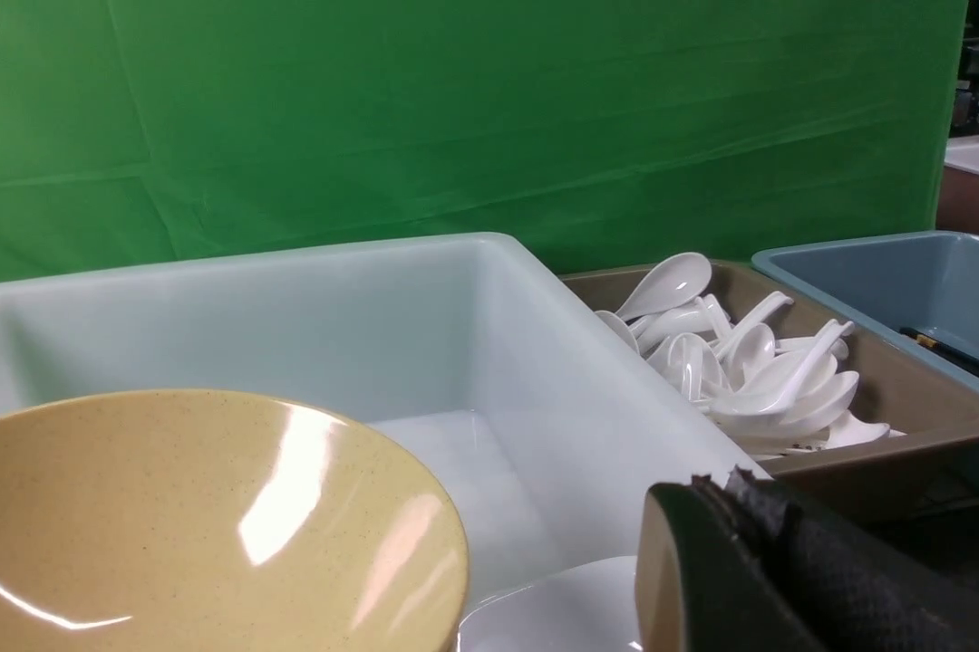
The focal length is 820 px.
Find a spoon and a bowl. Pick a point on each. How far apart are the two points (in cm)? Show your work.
Spoon: pixel (673, 283), depth ~ 69.5 cm
Bowl: pixel (189, 519), depth ~ 36.2 cm
Gap in the image plane ~ 34.6 cm
Depth gap = 69.5 - 36.2 = 33.3 cm
Total distance = sqrt(gap in the image plane**2 + depth gap**2) = sqrt(34.6**2 + 33.3**2) = 48.0 cm
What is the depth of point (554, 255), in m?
0.710
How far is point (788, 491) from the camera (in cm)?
11.0
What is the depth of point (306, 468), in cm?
36.1
